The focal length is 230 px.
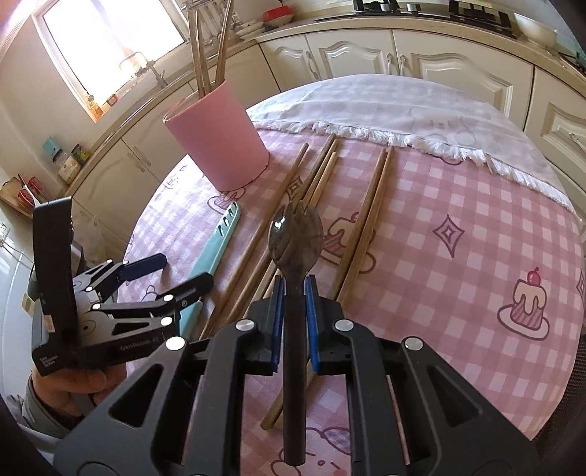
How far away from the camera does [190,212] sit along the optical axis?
25.8cm

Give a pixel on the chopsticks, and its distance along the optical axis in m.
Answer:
[361, 227], 0.167 m

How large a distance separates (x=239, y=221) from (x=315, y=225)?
0.107 m

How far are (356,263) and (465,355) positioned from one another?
101 millimetres

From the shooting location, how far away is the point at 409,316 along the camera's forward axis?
4.72 inches

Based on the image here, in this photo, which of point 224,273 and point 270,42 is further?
point 270,42

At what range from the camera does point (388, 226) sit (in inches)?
6.31

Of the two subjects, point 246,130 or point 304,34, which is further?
point 304,34

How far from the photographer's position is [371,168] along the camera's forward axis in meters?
0.198

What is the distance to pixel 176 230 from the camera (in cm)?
25.0

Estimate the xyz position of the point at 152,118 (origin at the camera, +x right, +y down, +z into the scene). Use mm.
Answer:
(-691, -520, 846)

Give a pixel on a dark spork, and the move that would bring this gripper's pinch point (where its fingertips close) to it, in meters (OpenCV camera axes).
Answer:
(294, 234), offset (-0.001, -0.032, -0.004)

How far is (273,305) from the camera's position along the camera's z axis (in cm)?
9.2

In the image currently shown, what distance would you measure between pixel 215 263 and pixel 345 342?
146mm

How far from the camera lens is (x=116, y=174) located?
2.853 feet

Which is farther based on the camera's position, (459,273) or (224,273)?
(224,273)

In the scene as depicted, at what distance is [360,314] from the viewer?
132 millimetres

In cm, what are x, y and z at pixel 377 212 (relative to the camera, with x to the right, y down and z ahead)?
(6.4, -1.0, 17.0)

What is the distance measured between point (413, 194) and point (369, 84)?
241 millimetres
